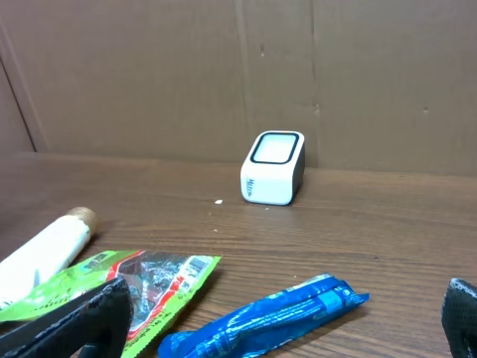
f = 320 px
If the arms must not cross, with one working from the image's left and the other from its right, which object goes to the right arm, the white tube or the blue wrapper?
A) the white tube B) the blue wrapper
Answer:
B) the blue wrapper
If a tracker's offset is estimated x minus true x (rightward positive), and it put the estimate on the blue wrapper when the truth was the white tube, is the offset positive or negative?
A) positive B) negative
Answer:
A) positive
